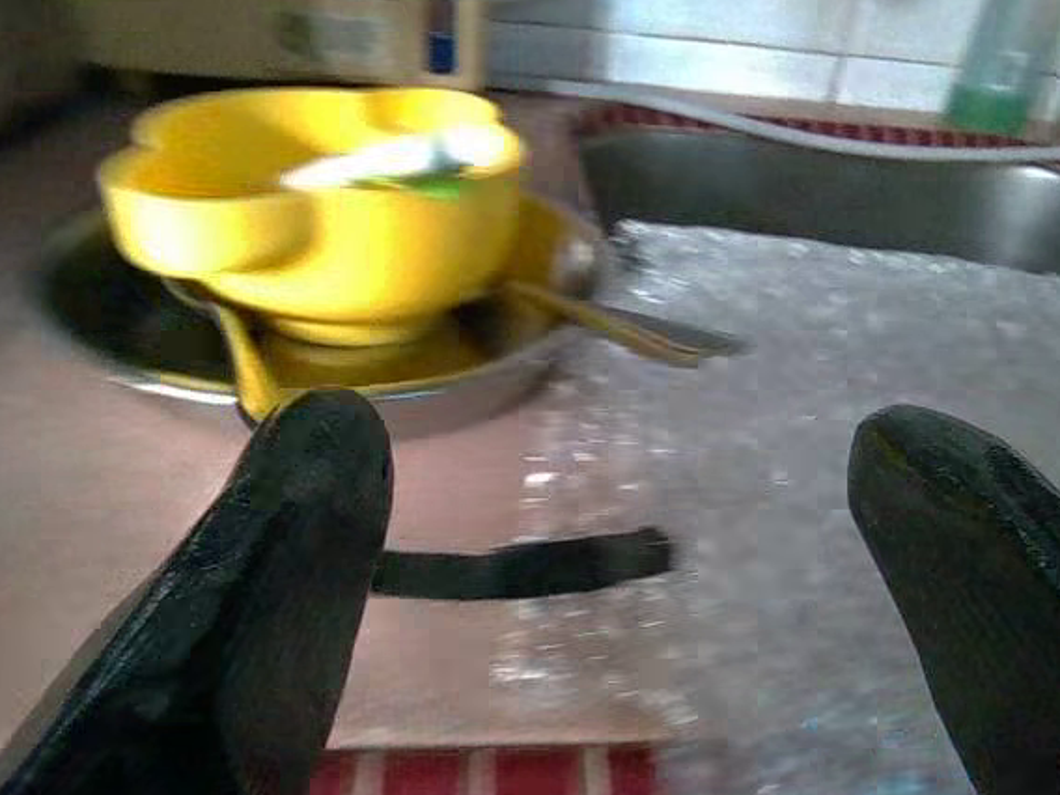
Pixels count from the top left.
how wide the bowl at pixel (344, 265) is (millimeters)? Best guess: 103 mm.
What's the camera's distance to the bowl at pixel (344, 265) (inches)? I'd estimate 7.6 in.
